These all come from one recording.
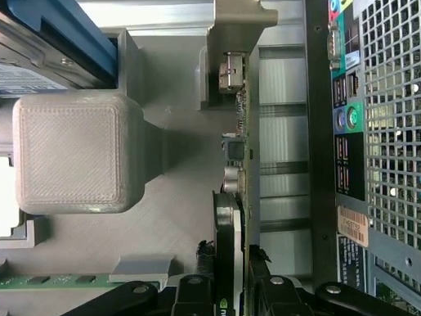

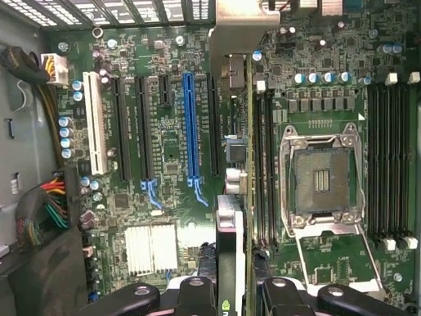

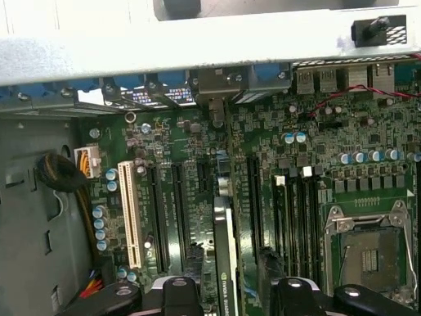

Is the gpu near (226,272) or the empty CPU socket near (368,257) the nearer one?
the gpu
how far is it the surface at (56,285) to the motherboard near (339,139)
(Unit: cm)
approx. 23.9 centimetres
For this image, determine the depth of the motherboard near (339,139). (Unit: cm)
approx. 26.4 centimetres
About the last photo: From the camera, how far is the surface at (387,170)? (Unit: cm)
approx. 26.7 centimetres
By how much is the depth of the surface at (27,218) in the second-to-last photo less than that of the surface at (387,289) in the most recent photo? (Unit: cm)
5.5 centimetres
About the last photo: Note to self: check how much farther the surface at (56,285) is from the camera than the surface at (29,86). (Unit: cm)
approx. 7.7 centimetres
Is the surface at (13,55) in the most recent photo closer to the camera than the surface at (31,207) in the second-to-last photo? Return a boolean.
true
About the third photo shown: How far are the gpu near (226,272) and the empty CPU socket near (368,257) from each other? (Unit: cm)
approx. 14.4 centimetres
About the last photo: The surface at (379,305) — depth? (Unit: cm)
approx. 9.1 centimetres
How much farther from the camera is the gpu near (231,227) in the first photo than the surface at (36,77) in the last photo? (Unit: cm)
2.8 centimetres
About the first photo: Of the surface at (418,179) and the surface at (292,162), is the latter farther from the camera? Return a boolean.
true
